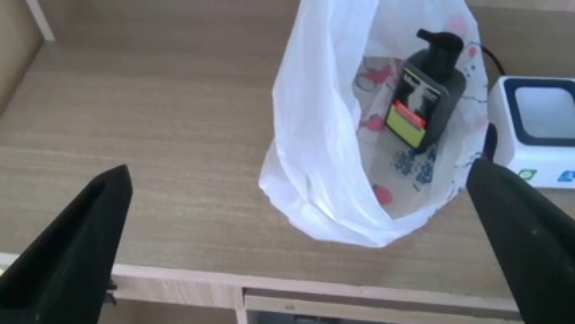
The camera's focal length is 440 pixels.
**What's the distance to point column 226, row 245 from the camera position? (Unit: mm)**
About 426 mm

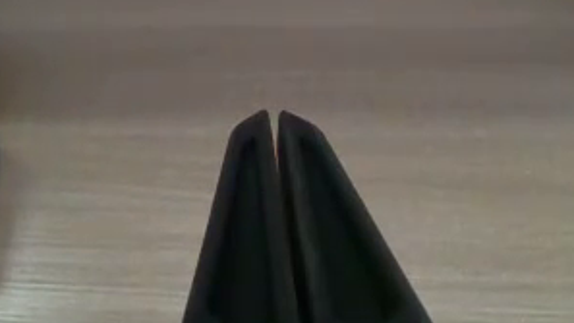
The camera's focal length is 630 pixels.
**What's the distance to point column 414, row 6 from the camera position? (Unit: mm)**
About 532 mm

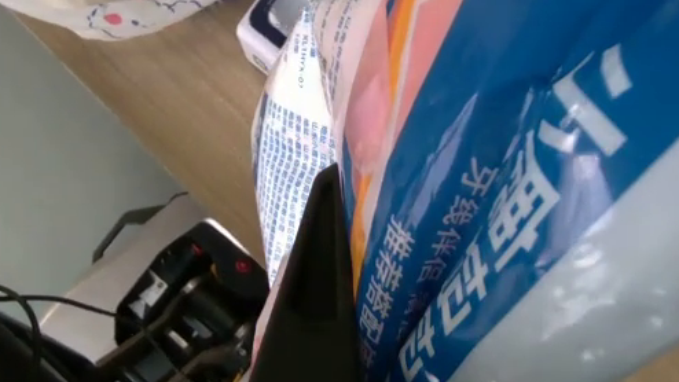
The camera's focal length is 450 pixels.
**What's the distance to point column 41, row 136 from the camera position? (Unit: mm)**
About 1288 mm

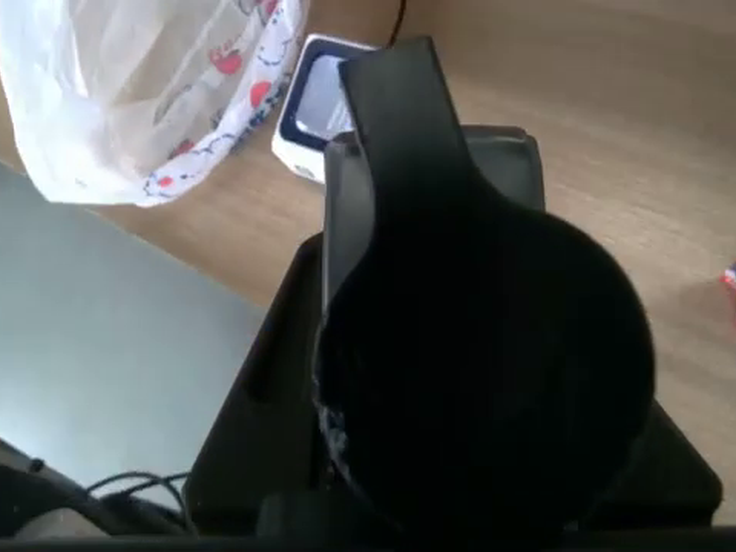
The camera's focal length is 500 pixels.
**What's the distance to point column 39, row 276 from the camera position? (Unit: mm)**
About 1608 mm

